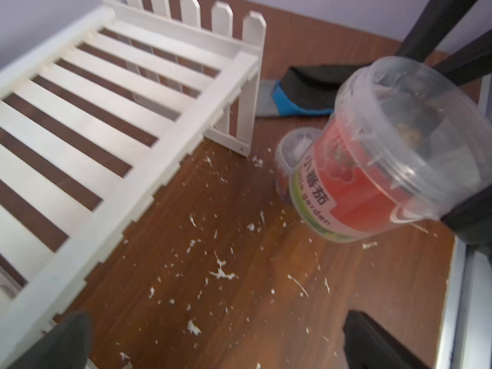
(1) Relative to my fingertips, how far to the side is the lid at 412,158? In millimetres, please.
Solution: right 66 millimetres
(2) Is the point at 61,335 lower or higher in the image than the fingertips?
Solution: lower
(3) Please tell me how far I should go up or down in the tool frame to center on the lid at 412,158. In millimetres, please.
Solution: up 53 millimetres
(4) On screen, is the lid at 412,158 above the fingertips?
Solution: yes
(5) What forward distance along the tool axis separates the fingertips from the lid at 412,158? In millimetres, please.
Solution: 15 millimetres
